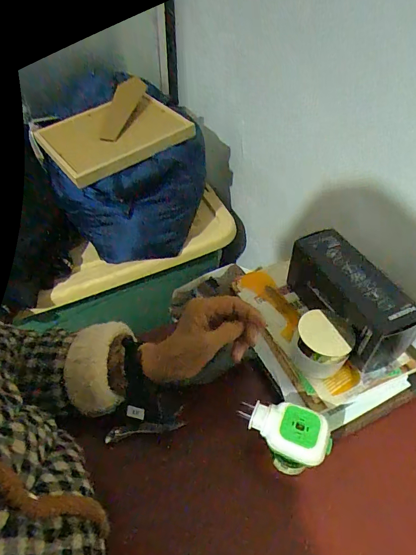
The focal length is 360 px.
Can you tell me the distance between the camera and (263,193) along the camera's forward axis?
996 mm

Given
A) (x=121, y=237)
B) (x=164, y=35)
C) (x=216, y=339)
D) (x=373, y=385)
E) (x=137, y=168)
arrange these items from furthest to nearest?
1. (x=164, y=35)
2. (x=121, y=237)
3. (x=137, y=168)
4. (x=373, y=385)
5. (x=216, y=339)

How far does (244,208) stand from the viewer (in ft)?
3.518

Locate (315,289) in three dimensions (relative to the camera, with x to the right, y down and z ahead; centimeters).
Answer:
(14.2, 1.6, 47.0)

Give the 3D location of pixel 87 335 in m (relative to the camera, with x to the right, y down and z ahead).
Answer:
(-0.144, 0.068, 0.424)

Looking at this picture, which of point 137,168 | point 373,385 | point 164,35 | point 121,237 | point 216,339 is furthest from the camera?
point 164,35

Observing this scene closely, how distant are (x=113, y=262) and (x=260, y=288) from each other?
1.414 feet

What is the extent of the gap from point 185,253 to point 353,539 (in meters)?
0.596

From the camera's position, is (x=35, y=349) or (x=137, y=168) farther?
(x=137, y=168)

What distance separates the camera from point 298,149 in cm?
76.9

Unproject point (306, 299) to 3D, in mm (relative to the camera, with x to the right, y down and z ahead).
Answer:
(133, 30, 484)

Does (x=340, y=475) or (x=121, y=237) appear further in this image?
(x=121, y=237)

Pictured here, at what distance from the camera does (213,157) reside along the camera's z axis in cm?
99.8

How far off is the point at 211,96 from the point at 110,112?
25.0cm

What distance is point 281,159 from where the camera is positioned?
85.0 centimetres

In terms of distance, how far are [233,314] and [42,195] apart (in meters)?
0.614

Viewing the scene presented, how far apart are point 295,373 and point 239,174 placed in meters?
0.666

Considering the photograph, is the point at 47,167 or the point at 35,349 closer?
the point at 35,349

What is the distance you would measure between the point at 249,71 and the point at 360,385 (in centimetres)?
53.9

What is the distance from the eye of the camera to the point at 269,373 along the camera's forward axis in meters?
0.464

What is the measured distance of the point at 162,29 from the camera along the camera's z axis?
102.5 cm

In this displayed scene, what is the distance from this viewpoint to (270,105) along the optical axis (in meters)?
0.682

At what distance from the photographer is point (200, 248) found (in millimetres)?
853
